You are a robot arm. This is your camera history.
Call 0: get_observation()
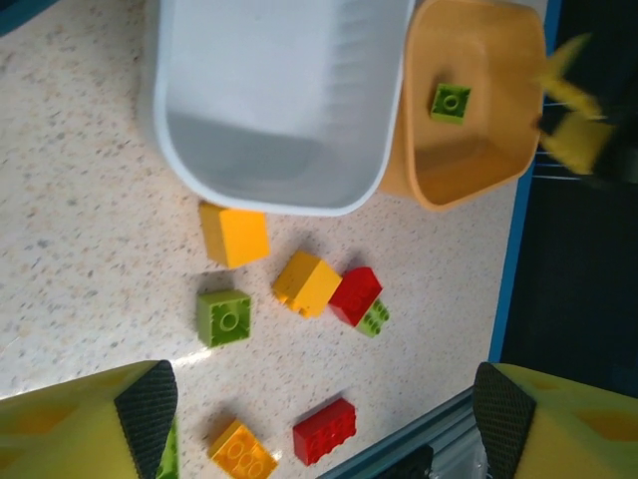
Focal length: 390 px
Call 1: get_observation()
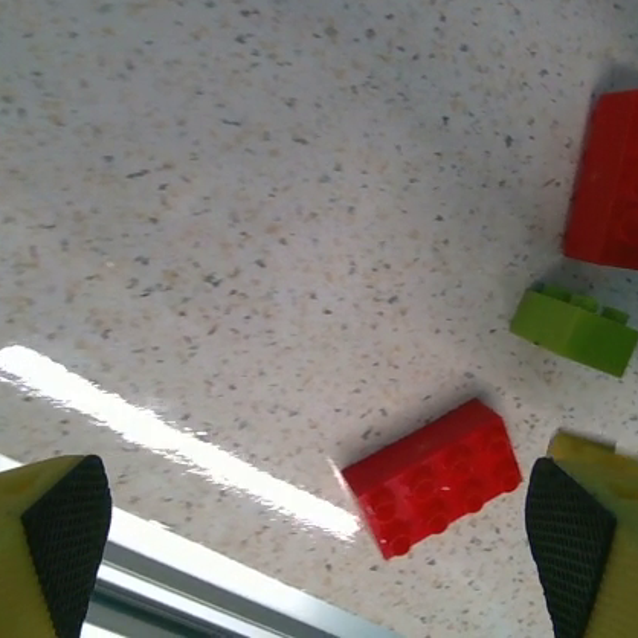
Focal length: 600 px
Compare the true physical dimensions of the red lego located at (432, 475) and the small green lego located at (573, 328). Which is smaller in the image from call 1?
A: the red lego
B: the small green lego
B
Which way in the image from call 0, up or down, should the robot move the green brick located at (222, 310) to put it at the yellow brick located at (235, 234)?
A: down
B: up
B
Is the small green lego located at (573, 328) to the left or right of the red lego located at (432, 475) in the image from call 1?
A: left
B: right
B
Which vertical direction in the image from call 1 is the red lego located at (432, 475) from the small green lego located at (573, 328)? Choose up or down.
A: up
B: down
B
